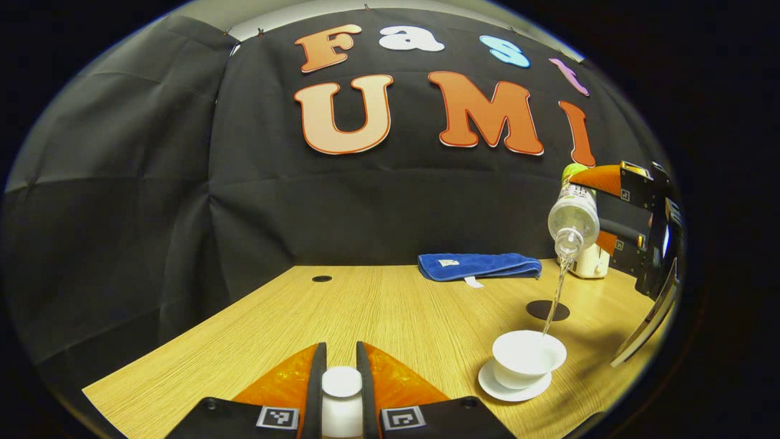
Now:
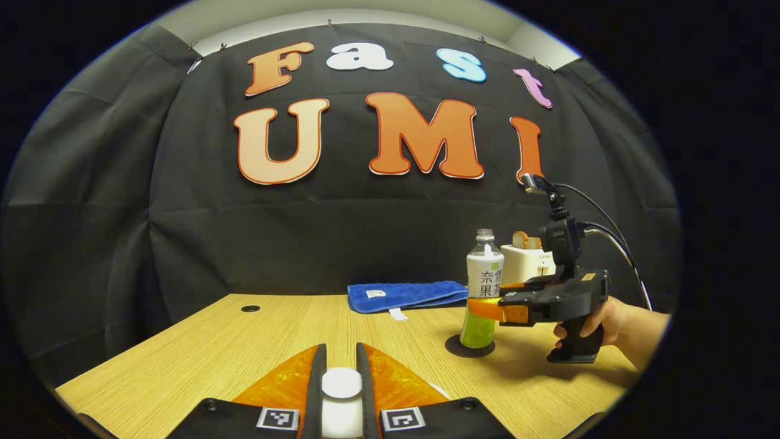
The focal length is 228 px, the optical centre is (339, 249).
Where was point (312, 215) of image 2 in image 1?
[385, 185]
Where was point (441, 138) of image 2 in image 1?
[503, 115]
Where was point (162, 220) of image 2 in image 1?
[223, 192]
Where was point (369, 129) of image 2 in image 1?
[435, 103]
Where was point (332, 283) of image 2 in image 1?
[403, 253]
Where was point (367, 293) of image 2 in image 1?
[440, 262]
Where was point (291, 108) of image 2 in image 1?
[354, 83]
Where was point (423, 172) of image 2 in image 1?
[490, 146]
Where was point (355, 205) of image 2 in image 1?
[427, 176]
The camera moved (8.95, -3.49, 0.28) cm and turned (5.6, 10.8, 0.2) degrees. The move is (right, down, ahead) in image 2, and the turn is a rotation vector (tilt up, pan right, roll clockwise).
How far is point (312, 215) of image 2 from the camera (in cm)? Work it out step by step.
Match in image 1: (385, 185)
Lens distortion: too large to triangulate
Depth by eye ≈ 65.8 cm
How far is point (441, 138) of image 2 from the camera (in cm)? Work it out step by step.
Match in image 1: (503, 115)
Lens distortion: too large to triangulate
Depth by eye ≈ 56.4 cm
